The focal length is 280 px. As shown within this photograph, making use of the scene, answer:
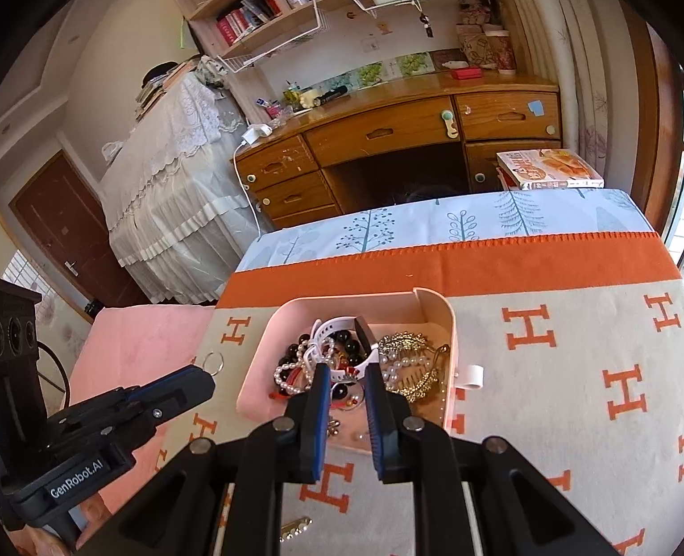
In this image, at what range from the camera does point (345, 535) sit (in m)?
0.14

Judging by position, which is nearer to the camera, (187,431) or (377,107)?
(187,431)

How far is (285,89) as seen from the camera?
1.14m

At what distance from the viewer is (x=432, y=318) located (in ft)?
0.76

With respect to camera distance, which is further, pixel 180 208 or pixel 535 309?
pixel 180 208

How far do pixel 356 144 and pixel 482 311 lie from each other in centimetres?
75.9

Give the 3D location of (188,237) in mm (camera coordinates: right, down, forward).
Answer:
(-782, -220, 1235)

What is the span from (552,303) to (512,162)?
0.49 m

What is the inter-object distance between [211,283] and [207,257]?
0.20 metres

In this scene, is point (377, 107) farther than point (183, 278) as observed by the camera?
No

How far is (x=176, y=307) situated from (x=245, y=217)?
0.55 metres

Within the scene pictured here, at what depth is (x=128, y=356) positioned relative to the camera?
0.71 meters

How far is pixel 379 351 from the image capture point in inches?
9.14

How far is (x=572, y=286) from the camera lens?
19.5 centimetres

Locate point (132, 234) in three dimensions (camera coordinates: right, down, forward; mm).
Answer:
(-1339, -307, 1360)

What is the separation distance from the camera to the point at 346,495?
164 millimetres

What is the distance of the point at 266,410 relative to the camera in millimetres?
235

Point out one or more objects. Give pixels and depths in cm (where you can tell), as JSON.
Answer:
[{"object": "gold leaf comb", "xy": [412, 345], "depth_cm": 22.7}, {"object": "pink box", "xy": [346, 300], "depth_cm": 24.7}, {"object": "pearl hair clip", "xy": [296, 528], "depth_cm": 15.1}, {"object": "thin silver ring", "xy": [214, 363]}, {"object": "small white clip", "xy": [473, 376], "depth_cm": 16.5}]
